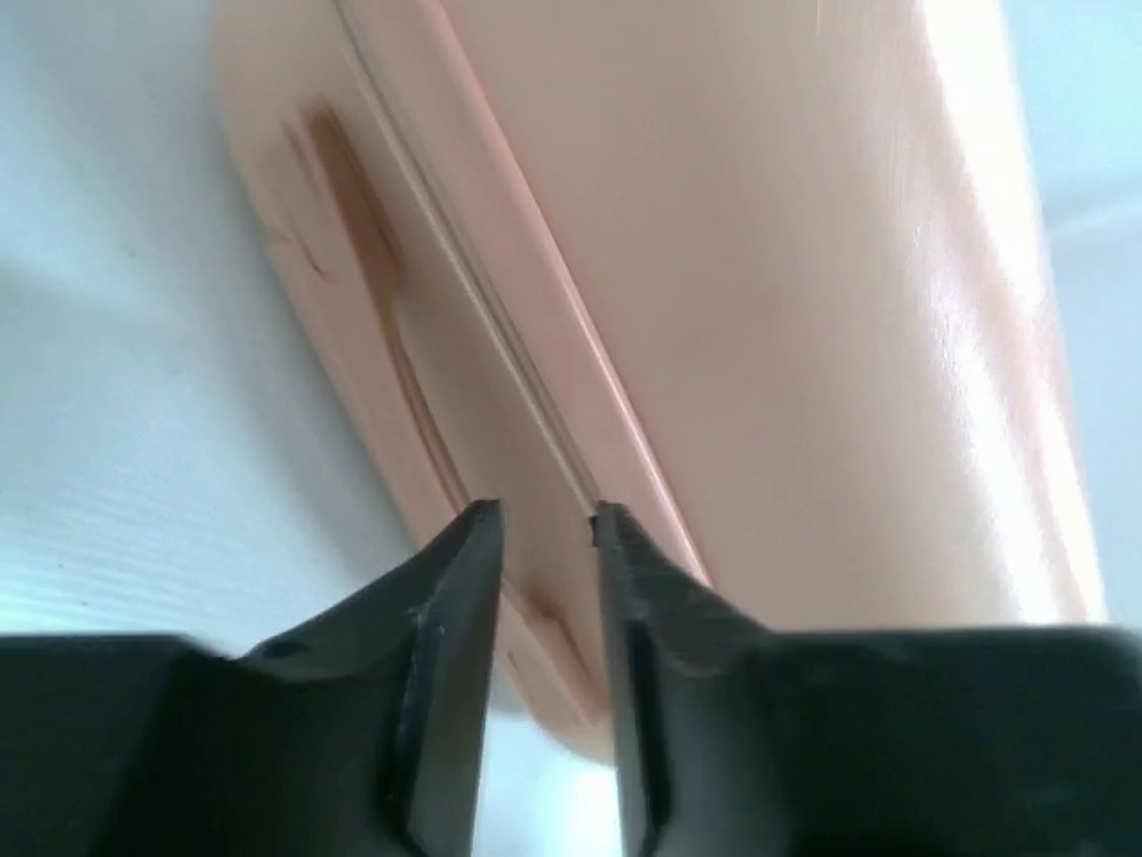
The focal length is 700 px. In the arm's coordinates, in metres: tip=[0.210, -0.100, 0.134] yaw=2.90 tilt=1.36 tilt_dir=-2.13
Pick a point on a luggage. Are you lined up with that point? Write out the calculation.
Luggage: pixel (748, 270)
Spot straight below the gripper: (217, 561)
Error right in the picture ≈ 0.023 m
Error up in the picture ≈ 0.057 m
Picture right, in the arm's axes = (cos(yaw), sin(yaw)) = (cos(2.90), sin(2.90)) = (-0.971, 0.239)
Picture up, in the arm's axes = (-sin(yaw), cos(yaw)) = (-0.239, -0.971)
Move = error right × picture right + error up × picture up = 0.023 × (-0.971, 0.239) + 0.057 × (-0.239, -0.971) = (-0.036, -0.050) m
New position = tip + move = (0.210, -0.100) + (-0.036, -0.050) = (0.174, -0.150) m
Length of the move = √((-0.036)² + (-0.050)²) = 0.062 m
Lined up (within 0.02 m)? 0.062 ≥ 0.02, so no
